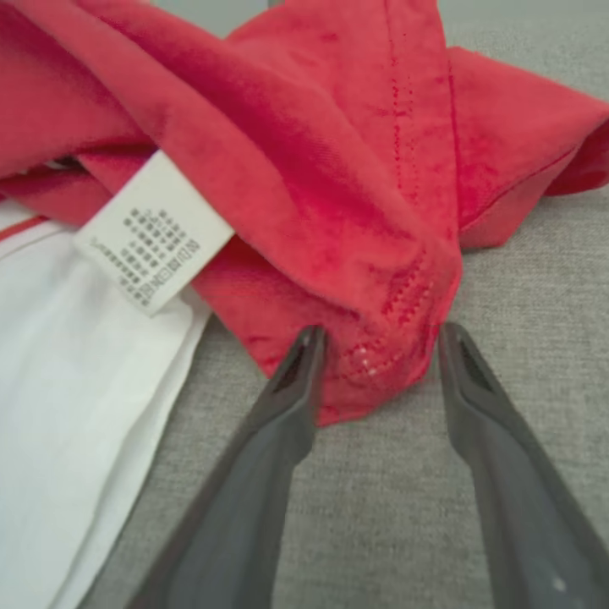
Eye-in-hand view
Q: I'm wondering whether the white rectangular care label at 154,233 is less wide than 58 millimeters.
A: yes
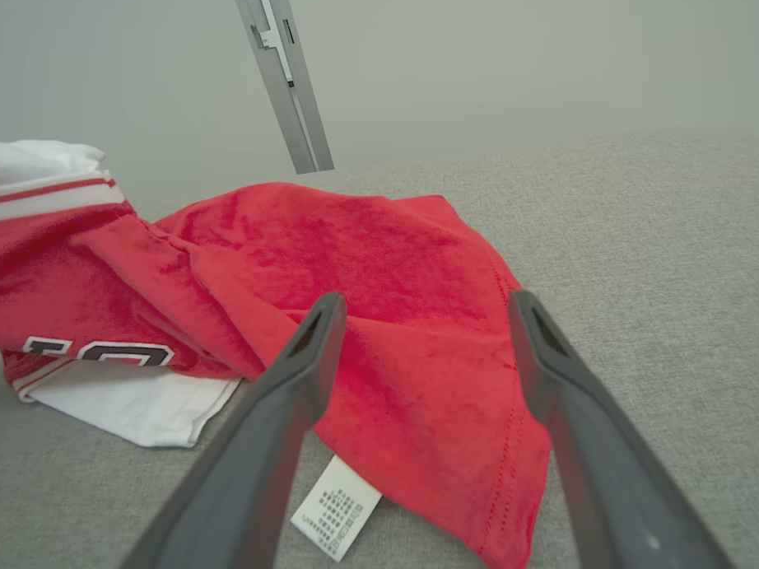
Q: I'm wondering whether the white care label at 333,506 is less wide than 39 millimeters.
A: yes
